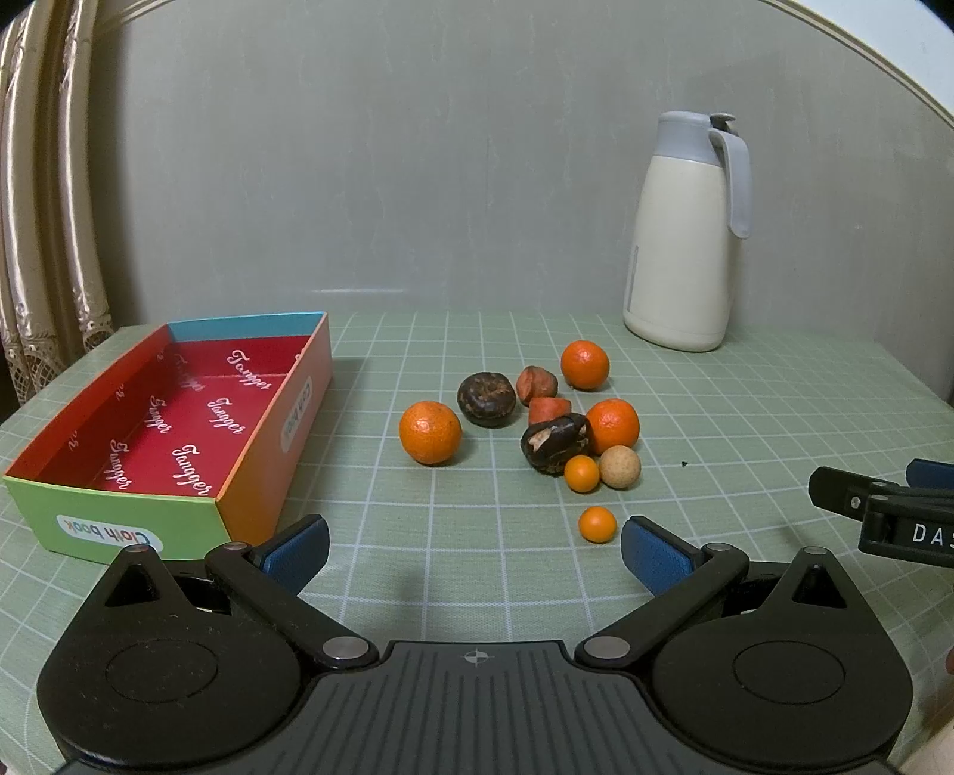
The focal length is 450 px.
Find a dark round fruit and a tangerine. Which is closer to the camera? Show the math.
Dark round fruit: pixel (486, 398), depth ~ 30.7 cm
Tangerine: pixel (430, 433), depth ~ 25.7 cm
Comparison: 25.7 < 30.7
Answer: tangerine
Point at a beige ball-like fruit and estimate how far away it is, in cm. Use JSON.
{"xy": [619, 467], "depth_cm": 24.6}
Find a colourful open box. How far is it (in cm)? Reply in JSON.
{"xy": [179, 418], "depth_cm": 30.0}
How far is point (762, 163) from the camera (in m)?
0.448
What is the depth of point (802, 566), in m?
0.074
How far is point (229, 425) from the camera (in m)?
0.294
